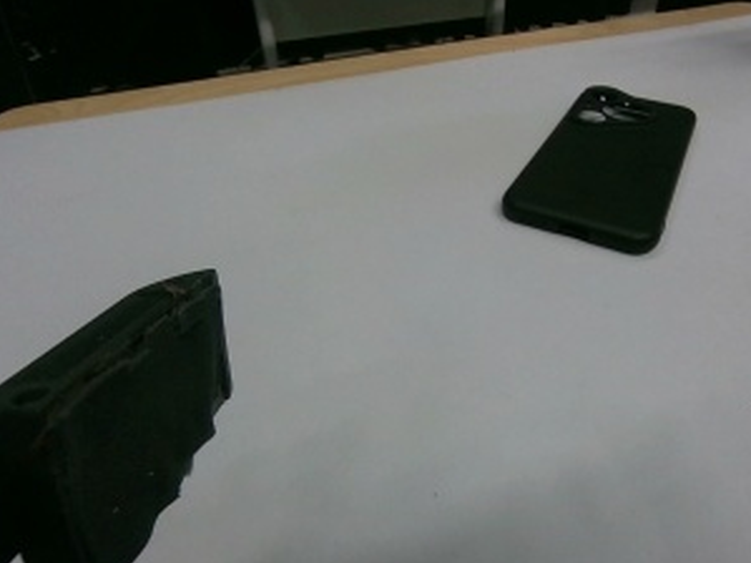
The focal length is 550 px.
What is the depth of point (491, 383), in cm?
19.5
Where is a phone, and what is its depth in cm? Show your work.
Position in the image: (604, 167)
Edge pixels: (540, 148), (673, 185)
Apparent span = √((673 − 540)² + (185 − 148)²) = 138 px
Actual span ≈ 7.4 cm
Distance from the camera = focal length × actual span / apparent span = 550 × 7.4 / 138 = 29.5 cm
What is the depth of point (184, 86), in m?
0.443
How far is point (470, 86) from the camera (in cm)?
40.5
